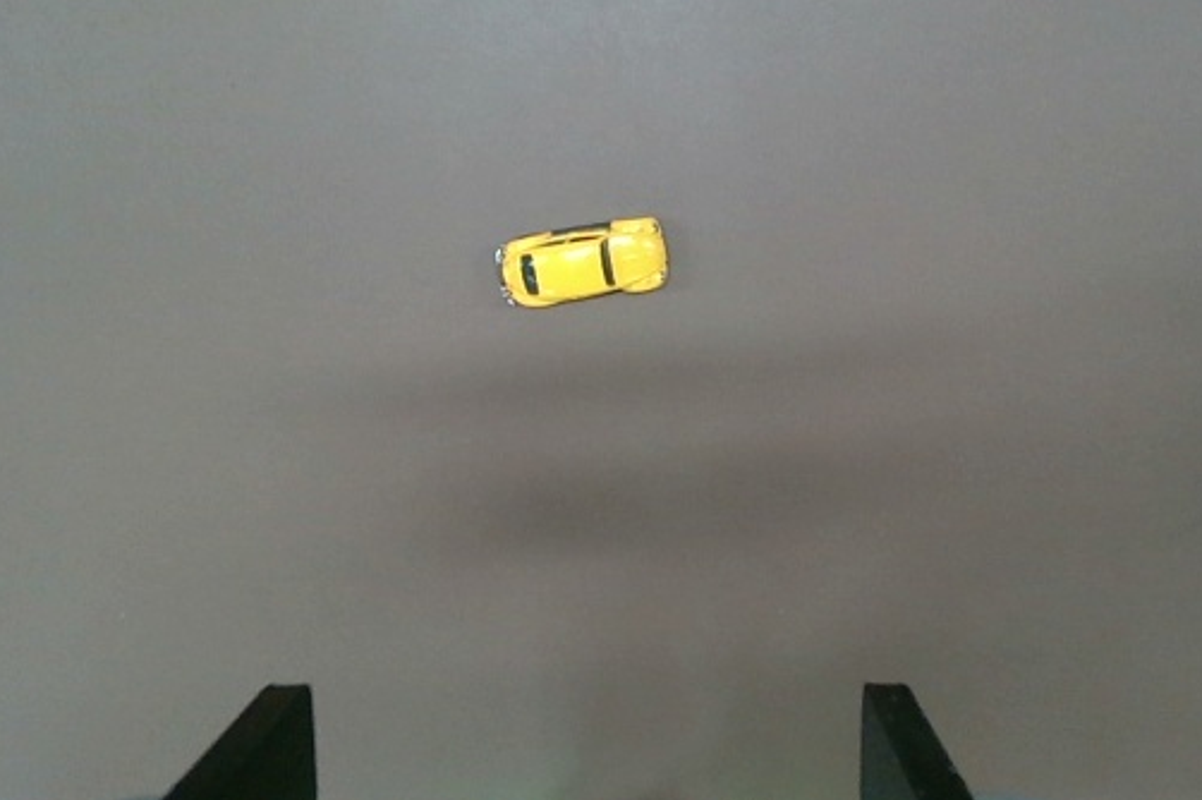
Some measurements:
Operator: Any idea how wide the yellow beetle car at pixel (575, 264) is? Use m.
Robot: around 0.05m
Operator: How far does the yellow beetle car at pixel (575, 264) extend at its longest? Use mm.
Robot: around 107mm
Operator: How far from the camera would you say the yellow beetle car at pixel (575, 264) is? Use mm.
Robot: around 582mm
